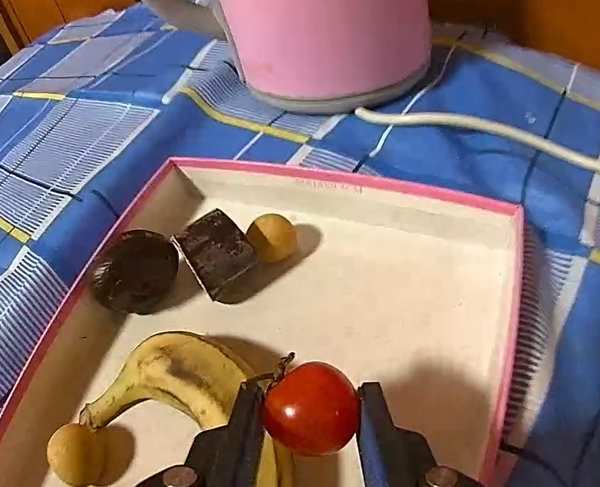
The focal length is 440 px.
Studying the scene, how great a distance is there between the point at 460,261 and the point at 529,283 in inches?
1.33

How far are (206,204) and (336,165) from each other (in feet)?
0.25

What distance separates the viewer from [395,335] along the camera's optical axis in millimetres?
175

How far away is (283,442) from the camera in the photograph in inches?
4.23

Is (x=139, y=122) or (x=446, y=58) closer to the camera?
(x=446, y=58)

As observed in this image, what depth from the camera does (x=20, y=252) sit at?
0.881 ft

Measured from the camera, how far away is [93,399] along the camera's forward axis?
0.18 meters

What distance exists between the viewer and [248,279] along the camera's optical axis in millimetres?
207

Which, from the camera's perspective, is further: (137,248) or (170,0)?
(170,0)

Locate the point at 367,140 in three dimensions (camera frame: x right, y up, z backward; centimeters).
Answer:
(4.1, 6.3, -25.6)

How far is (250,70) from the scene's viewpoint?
0.28 m

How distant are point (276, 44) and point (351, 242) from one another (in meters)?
0.14

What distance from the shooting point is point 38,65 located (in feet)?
1.85

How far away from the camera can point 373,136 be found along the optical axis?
25.8cm

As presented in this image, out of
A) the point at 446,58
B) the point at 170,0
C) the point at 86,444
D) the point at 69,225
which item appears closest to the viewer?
the point at 86,444

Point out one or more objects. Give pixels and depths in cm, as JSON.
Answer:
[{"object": "red tomato", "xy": [311, 416], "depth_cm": 10.4}, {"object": "banana", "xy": [192, 373], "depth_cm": 15.2}]

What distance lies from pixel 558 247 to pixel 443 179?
7.2cm

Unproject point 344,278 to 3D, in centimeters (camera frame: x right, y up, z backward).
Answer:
(2.0, -1.6, -19.7)
